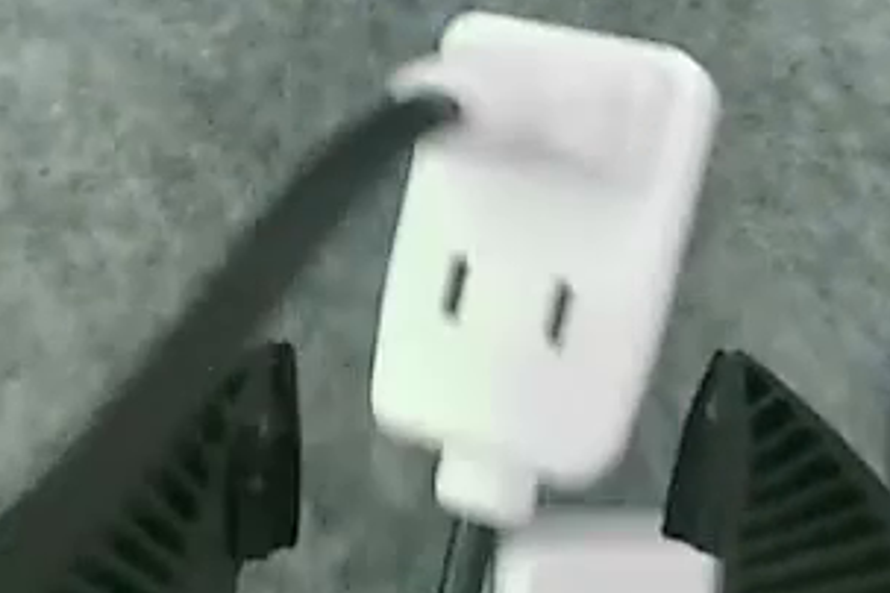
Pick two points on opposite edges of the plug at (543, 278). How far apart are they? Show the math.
True size: about 3.0 cm
Edges: (391, 251), (671, 301)
Size in the image = sqrt((671 - 391)^2 + (301 - 251)^2) = 284 px
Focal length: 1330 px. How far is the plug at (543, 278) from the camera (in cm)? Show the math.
Distance from the camera = focal length * true size / size in the image = 1330 * 3.0 / 284 = 14.0 cm
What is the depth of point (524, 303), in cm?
13.8
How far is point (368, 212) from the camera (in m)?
0.170
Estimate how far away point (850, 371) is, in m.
0.175
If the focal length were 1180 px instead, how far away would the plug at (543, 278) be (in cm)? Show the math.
Distance from the camera = focal length * true size / size in the image = 1180 * 3.0 / 284 = 12.5 cm
